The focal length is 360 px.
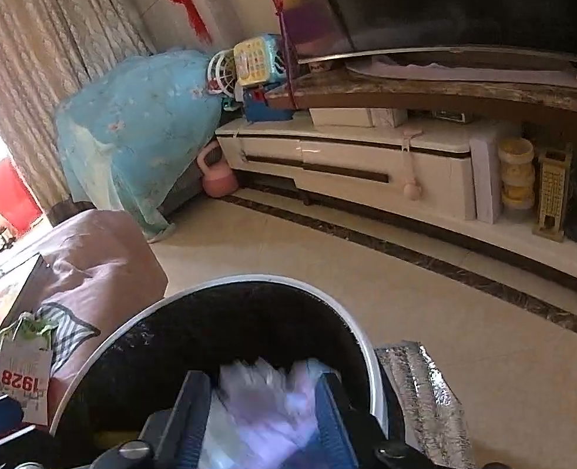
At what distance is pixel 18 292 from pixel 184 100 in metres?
1.260

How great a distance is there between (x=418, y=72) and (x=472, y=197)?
320 mm

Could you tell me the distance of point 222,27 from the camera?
1.395 meters

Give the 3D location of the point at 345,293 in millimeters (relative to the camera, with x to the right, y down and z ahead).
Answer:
(140, 142, 876)

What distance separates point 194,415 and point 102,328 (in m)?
0.227

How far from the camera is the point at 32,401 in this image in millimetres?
176

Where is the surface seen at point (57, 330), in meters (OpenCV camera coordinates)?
(-0.216, 0.084, 0.282)

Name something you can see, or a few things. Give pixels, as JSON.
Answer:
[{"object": "crumpled paper ball", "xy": [266, 442]}]

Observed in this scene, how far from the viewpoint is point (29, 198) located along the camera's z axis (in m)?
2.478

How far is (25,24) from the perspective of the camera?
4.565ft

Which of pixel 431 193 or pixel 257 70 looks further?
pixel 257 70

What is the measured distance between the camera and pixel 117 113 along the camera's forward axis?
1.454 m

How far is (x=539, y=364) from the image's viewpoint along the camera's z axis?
548 mm

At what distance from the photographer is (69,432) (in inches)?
6.53

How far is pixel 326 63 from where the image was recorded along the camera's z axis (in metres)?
1.115

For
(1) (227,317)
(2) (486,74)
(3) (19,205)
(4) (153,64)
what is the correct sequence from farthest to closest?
1. (3) (19,205)
2. (4) (153,64)
3. (2) (486,74)
4. (1) (227,317)

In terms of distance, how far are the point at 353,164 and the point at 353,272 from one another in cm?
30.0
